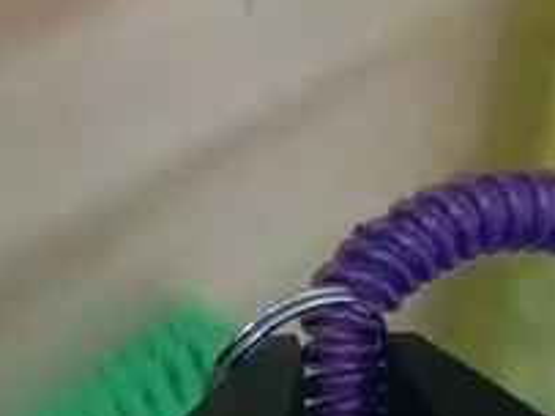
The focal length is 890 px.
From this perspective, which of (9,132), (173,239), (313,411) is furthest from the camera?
(173,239)

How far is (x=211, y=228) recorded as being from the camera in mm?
241

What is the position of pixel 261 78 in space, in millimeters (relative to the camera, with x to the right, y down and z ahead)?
(-4, -34, 230)

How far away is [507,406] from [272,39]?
0.519 ft

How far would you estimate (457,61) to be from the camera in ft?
0.84

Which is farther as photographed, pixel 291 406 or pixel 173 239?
pixel 173 239

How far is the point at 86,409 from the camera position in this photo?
219 mm

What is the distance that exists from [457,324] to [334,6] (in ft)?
0.37

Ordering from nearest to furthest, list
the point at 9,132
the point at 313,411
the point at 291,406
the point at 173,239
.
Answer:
the point at 291,406
the point at 313,411
the point at 9,132
the point at 173,239

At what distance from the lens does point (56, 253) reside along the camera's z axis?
223 millimetres

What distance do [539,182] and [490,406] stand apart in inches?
1.54

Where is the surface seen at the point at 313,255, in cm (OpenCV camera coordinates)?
(1.0, 1.4, 26.1)

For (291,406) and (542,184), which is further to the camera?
(542,184)

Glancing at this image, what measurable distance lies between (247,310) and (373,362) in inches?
6.00

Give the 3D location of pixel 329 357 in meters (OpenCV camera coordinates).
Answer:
(0.006, 0.018, 0.106)

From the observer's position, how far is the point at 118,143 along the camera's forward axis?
21.9 centimetres

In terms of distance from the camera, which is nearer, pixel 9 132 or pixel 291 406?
pixel 291 406

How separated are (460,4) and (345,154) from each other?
0.174 feet

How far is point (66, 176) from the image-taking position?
0.22 meters

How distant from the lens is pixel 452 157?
0.887ft

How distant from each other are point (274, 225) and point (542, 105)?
0.266 feet

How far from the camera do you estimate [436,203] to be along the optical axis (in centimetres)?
11.1

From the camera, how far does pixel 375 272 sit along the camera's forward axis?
0.356 ft
